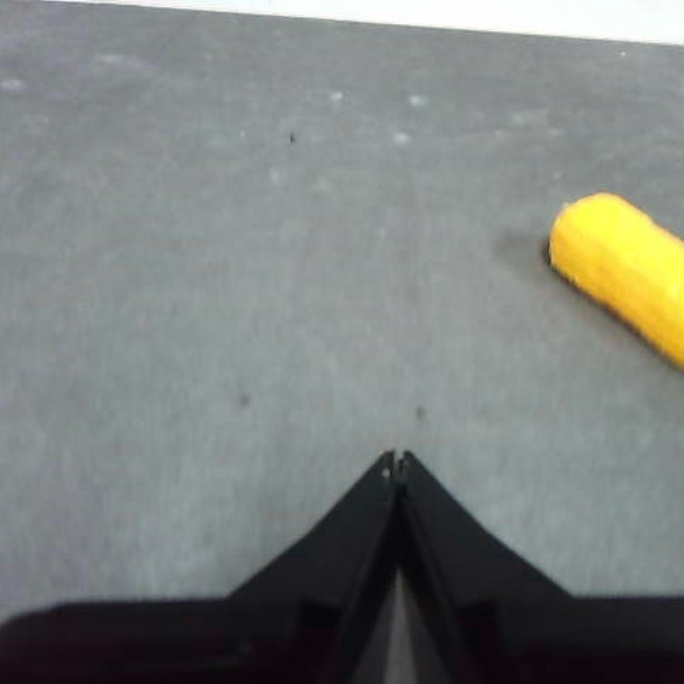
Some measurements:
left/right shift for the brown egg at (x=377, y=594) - brown egg not found
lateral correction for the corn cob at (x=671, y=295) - right
